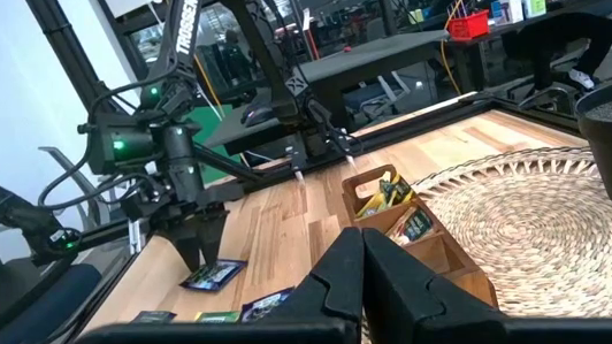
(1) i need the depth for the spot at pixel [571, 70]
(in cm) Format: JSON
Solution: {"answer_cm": 243.1}
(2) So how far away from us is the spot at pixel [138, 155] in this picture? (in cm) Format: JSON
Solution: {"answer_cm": 49.2}
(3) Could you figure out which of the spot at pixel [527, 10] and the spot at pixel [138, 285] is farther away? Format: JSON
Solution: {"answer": "spot at pixel [527, 10]"}
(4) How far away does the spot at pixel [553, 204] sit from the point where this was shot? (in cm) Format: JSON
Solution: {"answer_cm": 37.6}
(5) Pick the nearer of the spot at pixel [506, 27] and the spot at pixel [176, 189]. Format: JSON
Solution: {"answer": "spot at pixel [176, 189]"}
